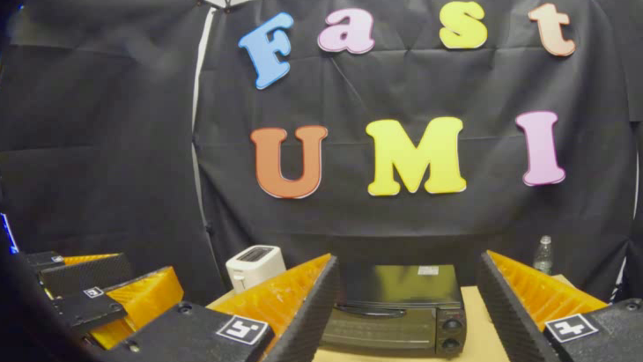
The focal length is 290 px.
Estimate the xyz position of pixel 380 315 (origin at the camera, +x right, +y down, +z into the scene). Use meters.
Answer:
(0.093, 0.296, 0.481)

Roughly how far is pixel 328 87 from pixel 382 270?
0.752m

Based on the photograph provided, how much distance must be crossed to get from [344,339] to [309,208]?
60.8 cm

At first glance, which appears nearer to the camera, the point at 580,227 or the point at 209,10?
the point at 580,227

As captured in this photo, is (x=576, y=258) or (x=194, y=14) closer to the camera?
(x=576, y=258)

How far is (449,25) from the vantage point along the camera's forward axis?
859 mm

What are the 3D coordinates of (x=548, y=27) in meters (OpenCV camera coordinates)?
(0.889, -0.716, 0.714)

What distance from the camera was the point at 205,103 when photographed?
100.7 centimetres

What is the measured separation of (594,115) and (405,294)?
102.1cm

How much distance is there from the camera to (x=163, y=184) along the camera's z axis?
96.8 cm

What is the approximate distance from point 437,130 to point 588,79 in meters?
0.705

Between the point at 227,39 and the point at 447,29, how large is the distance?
895 mm

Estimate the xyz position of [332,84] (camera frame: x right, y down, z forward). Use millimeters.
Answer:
(28, -410, 1015)

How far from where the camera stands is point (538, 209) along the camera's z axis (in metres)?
0.788

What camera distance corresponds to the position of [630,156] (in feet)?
1.956

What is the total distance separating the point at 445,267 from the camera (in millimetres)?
634

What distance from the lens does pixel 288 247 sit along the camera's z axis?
108.0 centimetres

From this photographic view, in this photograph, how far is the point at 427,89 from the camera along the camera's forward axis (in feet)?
2.981

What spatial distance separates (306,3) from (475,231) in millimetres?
1250

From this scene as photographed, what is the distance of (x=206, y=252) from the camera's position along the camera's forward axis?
1033mm
